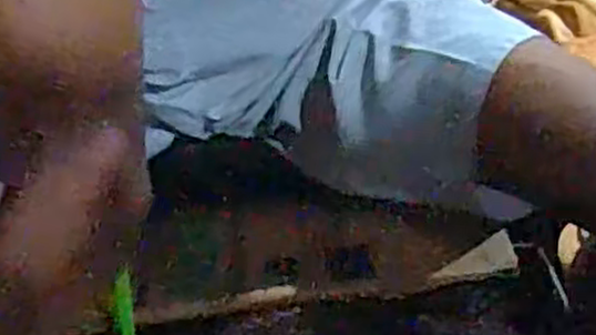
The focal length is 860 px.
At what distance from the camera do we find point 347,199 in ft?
2.353

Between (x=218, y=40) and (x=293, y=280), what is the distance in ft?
0.669

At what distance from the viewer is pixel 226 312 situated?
0.689 metres

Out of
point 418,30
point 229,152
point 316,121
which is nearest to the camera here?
point 418,30

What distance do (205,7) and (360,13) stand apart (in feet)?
0.404

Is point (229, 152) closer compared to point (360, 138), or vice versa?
point (360, 138)

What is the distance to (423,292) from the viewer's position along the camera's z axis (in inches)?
27.20

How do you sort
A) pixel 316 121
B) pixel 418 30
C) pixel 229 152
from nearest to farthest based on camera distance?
pixel 418 30 → pixel 316 121 → pixel 229 152

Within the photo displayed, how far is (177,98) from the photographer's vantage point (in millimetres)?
730

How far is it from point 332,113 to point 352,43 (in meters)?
0.060

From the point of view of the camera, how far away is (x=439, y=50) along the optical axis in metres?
0.627

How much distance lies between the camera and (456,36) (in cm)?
63.6

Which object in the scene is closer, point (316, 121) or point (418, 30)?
point (418, 30)

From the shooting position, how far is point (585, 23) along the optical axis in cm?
100.9

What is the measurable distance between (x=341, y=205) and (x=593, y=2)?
497 mm

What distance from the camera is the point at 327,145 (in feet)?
2.354

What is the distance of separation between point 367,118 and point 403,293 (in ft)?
0.476

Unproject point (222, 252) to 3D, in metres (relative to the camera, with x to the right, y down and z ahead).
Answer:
(-0.065, 0.073, 0.748)

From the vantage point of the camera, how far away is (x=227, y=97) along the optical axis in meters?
0.744

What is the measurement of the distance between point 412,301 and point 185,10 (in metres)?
0.294

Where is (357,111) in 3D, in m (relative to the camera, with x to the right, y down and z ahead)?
(0.048, -0.045, 0.681)

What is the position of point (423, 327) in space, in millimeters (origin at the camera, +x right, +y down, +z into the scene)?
(102, 129, 687)

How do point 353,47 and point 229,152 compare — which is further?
point 229,152
